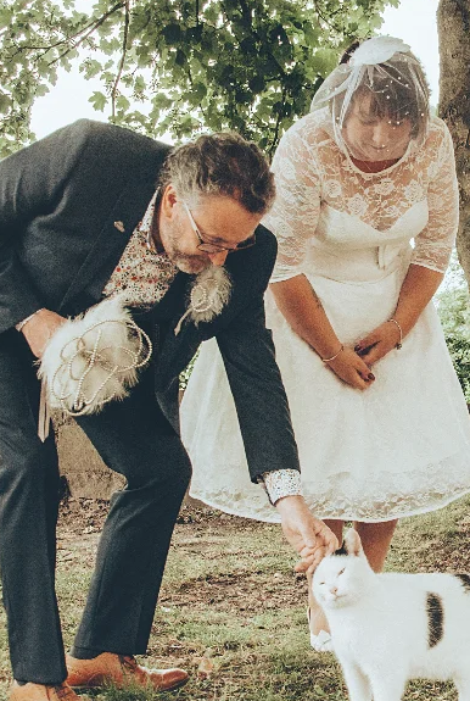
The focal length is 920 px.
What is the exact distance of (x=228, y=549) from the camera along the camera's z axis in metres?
3.80

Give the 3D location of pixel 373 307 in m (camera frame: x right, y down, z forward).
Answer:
(0.40, -0.12, 2.68)

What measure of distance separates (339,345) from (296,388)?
174 millimetres

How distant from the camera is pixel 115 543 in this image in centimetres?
241

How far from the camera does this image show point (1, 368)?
2226mm

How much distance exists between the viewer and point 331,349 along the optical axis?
261 cm

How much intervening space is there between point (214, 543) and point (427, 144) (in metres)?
2.00

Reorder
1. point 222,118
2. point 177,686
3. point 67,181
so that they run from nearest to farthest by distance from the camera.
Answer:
point 67,181 < point 177,686 < point 222,118

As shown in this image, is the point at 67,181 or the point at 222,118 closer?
the point at 67,181

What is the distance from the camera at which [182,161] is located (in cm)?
209

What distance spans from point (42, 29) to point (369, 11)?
122 cm

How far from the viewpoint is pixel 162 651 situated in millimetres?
2783

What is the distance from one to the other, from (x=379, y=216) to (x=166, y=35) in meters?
1.40

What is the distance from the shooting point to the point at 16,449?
2170mm

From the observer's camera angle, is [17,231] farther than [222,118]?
No

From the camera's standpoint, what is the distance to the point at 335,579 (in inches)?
82.3

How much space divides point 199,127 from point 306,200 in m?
1.41

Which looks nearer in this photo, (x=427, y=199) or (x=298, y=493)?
(x=298, y=493)

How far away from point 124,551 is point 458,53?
2055 mm

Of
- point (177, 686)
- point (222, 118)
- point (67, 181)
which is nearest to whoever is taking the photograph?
point (67, 181)

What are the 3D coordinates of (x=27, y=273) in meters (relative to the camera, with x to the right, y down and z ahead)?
(-0.50, -0.19, 2.23)

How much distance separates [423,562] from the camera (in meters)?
3.42

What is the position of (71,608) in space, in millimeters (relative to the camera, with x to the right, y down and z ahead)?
(-559, 881, 3116)
